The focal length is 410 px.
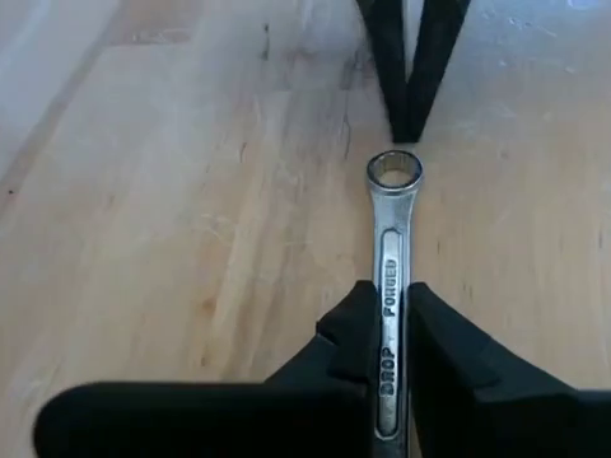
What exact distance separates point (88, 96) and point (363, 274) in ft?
0.35

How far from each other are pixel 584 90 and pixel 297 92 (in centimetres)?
7.6

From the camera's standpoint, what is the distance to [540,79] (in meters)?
0.10

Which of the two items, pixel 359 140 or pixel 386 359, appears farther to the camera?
pixel 359 140

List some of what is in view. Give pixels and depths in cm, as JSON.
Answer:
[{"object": "silver wrench", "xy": [387, 256], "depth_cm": 9.3}]

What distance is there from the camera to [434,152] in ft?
0.33

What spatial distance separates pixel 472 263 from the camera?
8.8 centimetres

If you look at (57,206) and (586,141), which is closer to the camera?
(586,141)

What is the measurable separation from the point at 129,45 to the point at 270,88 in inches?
2.26

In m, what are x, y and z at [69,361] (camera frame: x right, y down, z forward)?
(-0.055, 0.031, 0.099)

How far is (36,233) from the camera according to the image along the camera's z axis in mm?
117

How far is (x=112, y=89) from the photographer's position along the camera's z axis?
0.14 meters

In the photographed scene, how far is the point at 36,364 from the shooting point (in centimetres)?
10.1

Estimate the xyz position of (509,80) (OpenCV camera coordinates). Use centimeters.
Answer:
(5.4, -4.0, 10.6)

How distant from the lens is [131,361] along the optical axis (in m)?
0.10

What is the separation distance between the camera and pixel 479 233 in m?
0.09

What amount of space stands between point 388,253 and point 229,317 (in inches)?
1.53

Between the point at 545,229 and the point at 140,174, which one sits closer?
the point at 545,229
